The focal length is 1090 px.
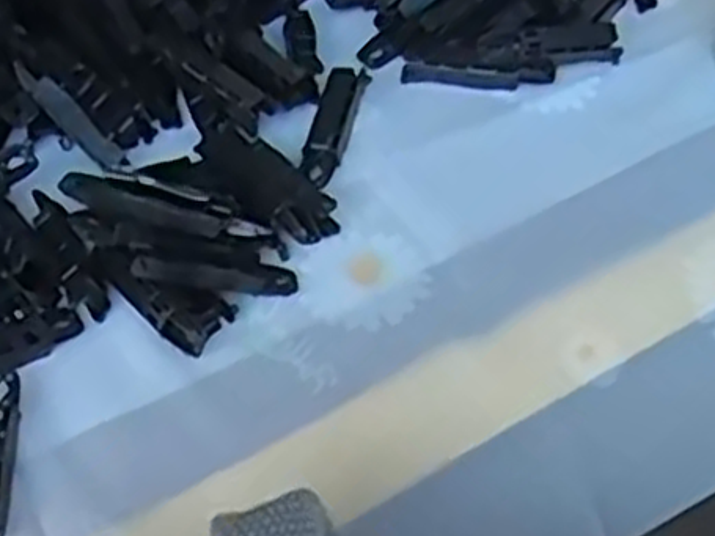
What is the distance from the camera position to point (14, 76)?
0.447m

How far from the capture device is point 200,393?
1.273 ft

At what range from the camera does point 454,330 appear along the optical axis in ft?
1.338

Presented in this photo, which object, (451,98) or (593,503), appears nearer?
(593,503)

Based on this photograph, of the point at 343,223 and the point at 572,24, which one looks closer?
the point at 343,223

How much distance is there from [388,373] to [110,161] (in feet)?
0.478

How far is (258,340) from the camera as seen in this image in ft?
1.328

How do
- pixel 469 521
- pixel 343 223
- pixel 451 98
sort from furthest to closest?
pixel 451 98
pixel 343 223
pixel 469 521

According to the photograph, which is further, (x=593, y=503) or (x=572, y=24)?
(x=572, y=24)

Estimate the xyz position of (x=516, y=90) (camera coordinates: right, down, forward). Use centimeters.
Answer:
(6.8, -7.7, 48.6)

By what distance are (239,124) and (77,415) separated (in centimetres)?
14.5

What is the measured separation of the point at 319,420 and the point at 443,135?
145 millimetres

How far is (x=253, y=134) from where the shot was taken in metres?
0.455

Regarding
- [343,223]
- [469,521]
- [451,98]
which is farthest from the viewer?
[451,98]

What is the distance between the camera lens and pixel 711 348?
423mm

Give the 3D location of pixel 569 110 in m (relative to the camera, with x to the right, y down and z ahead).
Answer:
(0.090, -0.067, 0.483)

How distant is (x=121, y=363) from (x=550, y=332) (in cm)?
15.7

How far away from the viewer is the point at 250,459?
37.3 cm

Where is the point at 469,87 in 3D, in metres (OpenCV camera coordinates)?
(0.048, -0.078, 0.486)

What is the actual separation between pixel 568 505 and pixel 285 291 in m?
0.128

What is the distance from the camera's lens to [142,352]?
39.7cm

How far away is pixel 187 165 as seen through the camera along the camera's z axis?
0.440 metres

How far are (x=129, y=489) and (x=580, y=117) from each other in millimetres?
251
